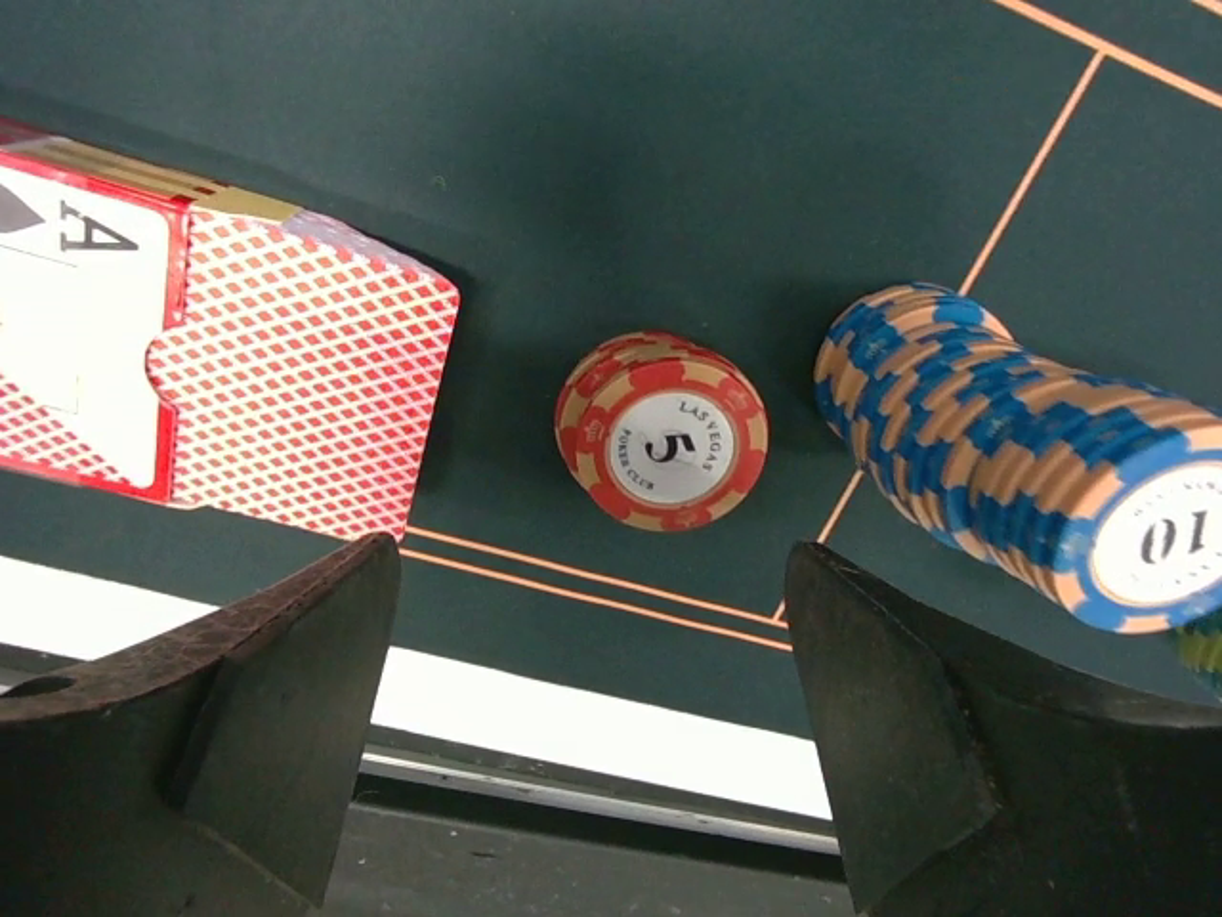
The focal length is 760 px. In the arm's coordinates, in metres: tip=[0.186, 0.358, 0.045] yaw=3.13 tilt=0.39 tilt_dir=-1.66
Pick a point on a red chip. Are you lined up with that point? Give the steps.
Red chip: pixel (663, 430)
Where the gripper would land: (591, 512)
Gap right in the picture ≈ 0.015 m
Gap up in the picture ≈ 0.019 m
Picture right, in the arm's axes = (cos(yaw), sin(yaw)) = (cos(3.13), sin(3.13)) = (-1.000, 0.012)
Picture up, in the arm's axes = (-sin(yaw), cos(yaw)) = (-0.012, -1.000)
Move = gap right × picture right + gap up × picture up = 0.015 × (-1.000, 0.012) + 0.019 × (-0.012, -1.000) = (-0.015, -0.019) m
Goal = tip + move = (0.186, 0.358) + (-0.015, -0.019) = (0.171, 0.339) m
Length of the move = √((-0.015)² + (-0.019)²) = 0.024 m
Lined up (within 0.02 m)? 0.024 ≥ 0.02, so no
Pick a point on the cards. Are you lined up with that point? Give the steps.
Cards: pixel (249, 373)
Where the gripper would land: (591, 512)
Gap right in the picture ≈ -0.067 m
Gap up in the picture ≈ 0.031 m
Picture right, in the arm's axes = (cos(yaw), sin(yaw)) = (cos(3.13), sin(3.13)) = (-1.000, 0.012)
Picture up, in the arm's axes = (-sin(yaw), cos(yaw)) = (-0.012, -1.000)
Move = gap right × picture right + gap up × picture up = -0.067 × (-1.000, 0.012) + 0.031 × (-0.012, -1.000) = (0.067, -0.032) m
Goal = tip + move = (0.186, 0.358) + (0.067, -0.032) = (0.253, 0.326) m
Length of the move = √(0.067² + (-0.032)²) = 0.074 m
Lined up (within 0.02 m)? 0.074 ≥ 0.02, so no
